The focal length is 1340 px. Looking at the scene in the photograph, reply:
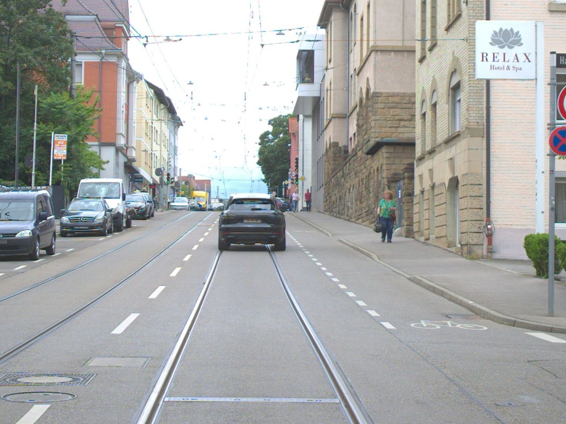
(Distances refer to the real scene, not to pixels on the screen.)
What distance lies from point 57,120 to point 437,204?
117ft

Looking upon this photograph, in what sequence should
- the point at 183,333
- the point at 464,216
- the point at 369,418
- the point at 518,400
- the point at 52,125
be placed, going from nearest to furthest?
the point at 369,418
the point at 518,400
the point at 183,333
the point at 464,216
the point at 52,125

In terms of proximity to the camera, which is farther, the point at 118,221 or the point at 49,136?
the point at 49,136

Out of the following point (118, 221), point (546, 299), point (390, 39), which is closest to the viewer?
point (546, 299)

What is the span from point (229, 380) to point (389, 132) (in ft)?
163

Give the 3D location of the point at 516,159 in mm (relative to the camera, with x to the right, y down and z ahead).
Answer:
(6039, -1362, 34852)

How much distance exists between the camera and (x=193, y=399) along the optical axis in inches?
404

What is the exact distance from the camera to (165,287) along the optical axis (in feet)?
78.1

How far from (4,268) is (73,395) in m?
19.6

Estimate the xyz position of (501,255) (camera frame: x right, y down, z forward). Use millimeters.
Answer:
(5628, 1105, 34597)

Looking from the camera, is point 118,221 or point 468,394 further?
point 118,221

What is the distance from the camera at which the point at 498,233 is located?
114ft

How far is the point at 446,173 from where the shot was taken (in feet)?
134

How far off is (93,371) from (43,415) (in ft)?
8.51

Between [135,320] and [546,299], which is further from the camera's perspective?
[546,299]

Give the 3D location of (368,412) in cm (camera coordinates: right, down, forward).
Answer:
(61, 143, 965)

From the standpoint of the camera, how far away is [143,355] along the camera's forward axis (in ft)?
43.3

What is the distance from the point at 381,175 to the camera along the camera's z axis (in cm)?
6173

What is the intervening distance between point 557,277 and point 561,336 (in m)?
9.48

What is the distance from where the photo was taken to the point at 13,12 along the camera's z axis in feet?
238

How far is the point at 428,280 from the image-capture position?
26.7 m

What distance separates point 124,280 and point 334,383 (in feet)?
48.7

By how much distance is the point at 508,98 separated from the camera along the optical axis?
34895 millimetres
